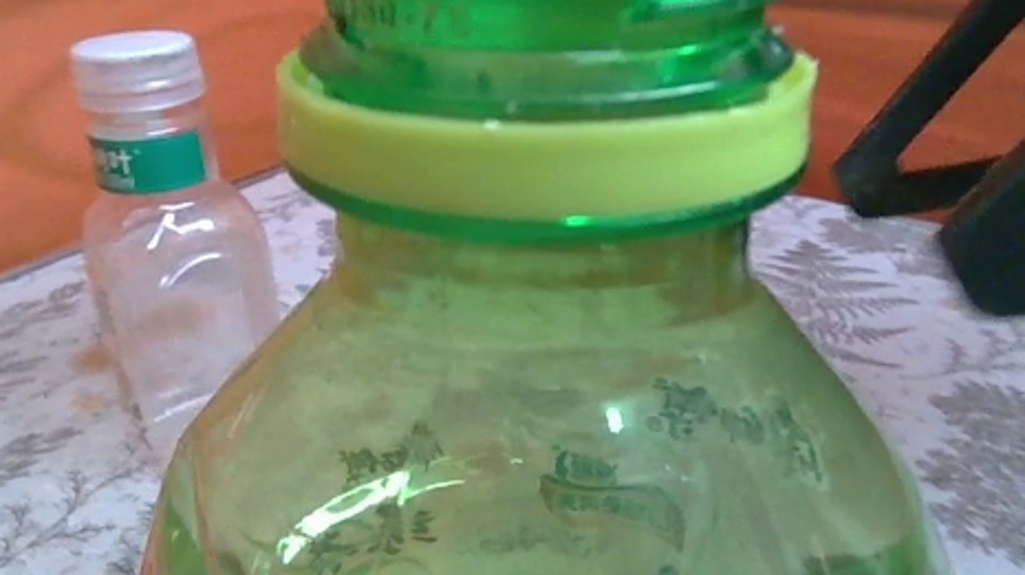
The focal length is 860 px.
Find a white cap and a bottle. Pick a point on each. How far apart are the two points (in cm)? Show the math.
White cap: pixel (131, 71), depth ≈ 27.0 cm
Bottle: pixel (175, 241), depth ≈ 29.4 cm
Offset in the image plane ≈ 5.2 cm
Depth offset = 29.4 − 27.0 = 2.4 cm
Total distance = √(offset in the image plane² + depth offset²) = √(5.2² + 2.4²) = 5.7 cm
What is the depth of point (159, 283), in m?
0.29
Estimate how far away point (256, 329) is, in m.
0.33
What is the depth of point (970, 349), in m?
0.42
